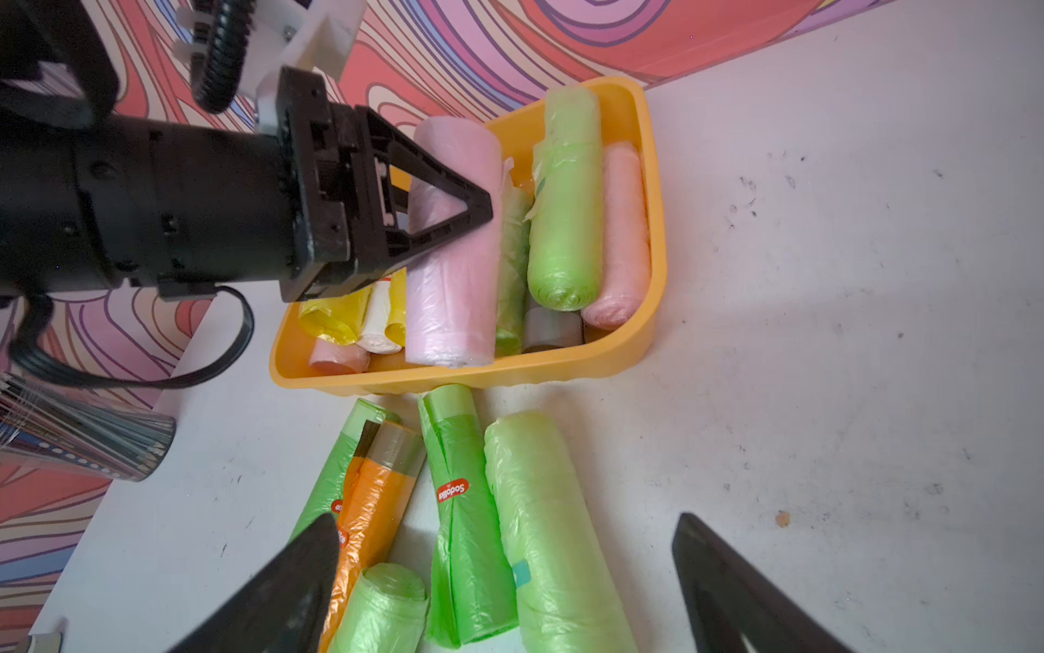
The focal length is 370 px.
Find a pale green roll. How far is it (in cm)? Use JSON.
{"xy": [571, 608], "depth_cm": 18.1}
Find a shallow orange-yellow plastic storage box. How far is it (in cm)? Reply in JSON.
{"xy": [614, 352], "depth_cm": 20.7}
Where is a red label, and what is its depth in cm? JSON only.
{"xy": [454, 488], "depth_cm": 23.9}
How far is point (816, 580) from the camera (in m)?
0.18
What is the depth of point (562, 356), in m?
0.21
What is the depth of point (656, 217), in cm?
22.2
